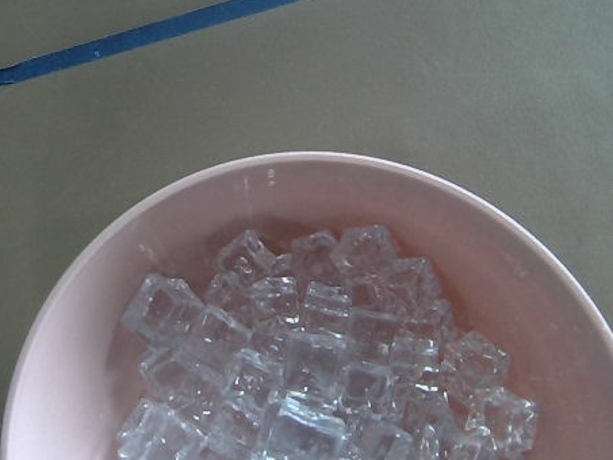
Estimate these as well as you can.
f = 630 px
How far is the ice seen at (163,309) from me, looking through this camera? It's about 262 millimetres away.
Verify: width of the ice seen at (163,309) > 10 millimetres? yes
